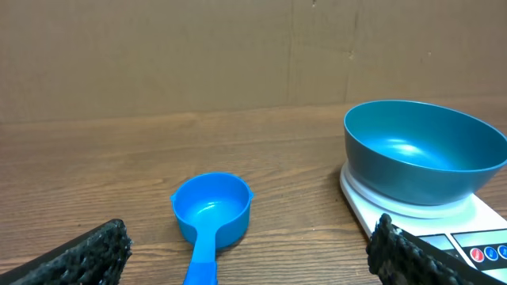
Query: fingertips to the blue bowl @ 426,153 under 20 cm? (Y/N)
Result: N
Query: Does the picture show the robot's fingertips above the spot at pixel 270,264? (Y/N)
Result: Y
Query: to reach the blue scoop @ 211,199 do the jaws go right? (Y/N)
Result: N
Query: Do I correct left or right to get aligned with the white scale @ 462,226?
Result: right
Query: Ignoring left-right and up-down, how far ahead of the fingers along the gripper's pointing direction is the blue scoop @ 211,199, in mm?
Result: 194
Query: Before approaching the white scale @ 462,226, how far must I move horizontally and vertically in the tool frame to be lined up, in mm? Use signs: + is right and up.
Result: [227, -132]
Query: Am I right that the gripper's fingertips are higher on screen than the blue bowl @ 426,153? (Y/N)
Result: N
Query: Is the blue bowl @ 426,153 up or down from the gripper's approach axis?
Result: down
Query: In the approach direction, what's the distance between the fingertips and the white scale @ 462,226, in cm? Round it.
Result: 14
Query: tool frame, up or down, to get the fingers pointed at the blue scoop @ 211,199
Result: down
